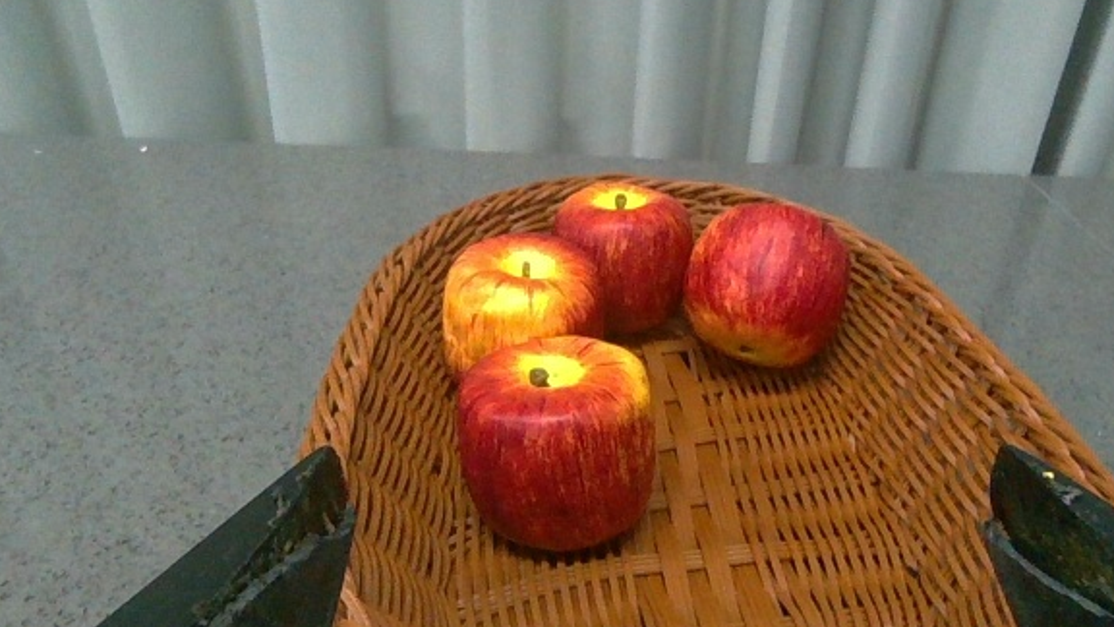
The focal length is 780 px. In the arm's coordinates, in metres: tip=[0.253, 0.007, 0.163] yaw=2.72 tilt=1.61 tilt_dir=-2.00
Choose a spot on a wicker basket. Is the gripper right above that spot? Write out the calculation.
Wicker basket: at (836, 593)
Where the gripper would land: below the picture
Error right in the picture ≈ 0.078 m
Error up in the picture ≈ 0.099 m
Picture right, in the arm's axes = (cos(yaw), sin(yaw)) = (cos(2.72), sin(2.72)) = (-0.912, 0.409)
Picture up, in the arm's axes = (-sin(yaw), cos(yaw)) = (-0.409, -0.912)
Move = error right · picture right + error up · picture up = 0.078 · (-0.912, 0.409) + 0.099 · (-0.409, -0.912) = (-0.112, -0.058) m
Goal = tip + move = (0.253, 0.007) + (-0.112, -0.058) = (0.141, -0.051) m
Distance to move = √((-0.112)² + (-0.058)²) = 0.126 m
Lined up (within 0.02 m)? 0.126 ≥ 0.02, so no
